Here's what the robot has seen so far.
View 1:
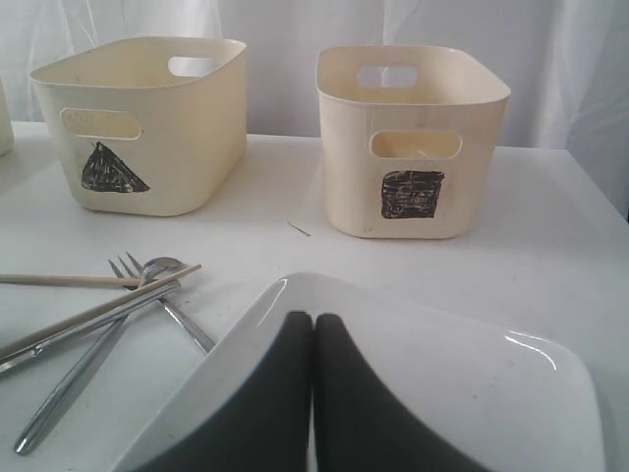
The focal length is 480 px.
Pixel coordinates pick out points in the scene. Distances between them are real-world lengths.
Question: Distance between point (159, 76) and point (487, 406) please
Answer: about 61.6 cm

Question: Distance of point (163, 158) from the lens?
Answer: about 49.8 cm

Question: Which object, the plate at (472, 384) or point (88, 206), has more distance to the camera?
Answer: point (88, 206)

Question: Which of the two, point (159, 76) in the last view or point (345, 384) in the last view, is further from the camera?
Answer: point (159, 76) in the last view

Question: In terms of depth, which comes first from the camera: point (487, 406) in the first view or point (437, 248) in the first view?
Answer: point (487, 406) in the first view

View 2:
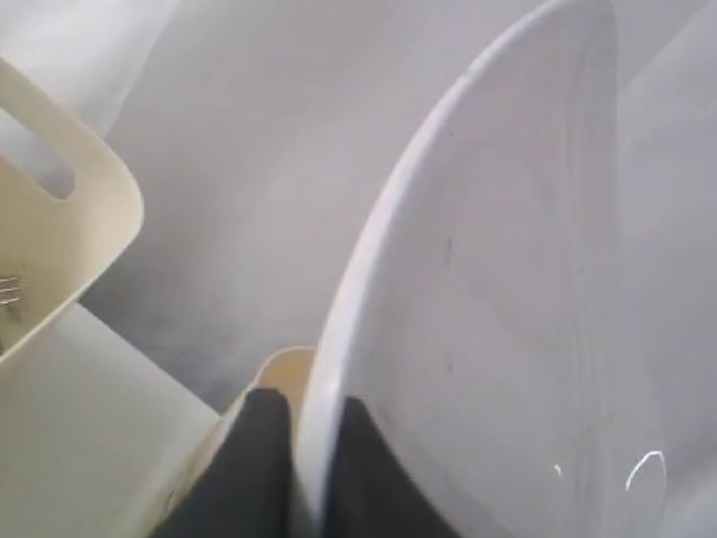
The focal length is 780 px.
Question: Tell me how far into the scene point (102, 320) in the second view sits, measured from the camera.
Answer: about 65.5 cm

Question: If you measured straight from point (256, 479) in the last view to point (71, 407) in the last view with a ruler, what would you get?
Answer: about 46.5 cm

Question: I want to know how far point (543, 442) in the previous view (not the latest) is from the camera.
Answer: about 29.8 cm

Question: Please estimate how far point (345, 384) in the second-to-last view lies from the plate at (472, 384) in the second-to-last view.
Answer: about 28.7 cm

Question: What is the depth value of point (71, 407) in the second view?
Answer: about 51.4 cm

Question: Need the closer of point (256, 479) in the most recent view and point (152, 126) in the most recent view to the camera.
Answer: point (256, 479) in the most recent view

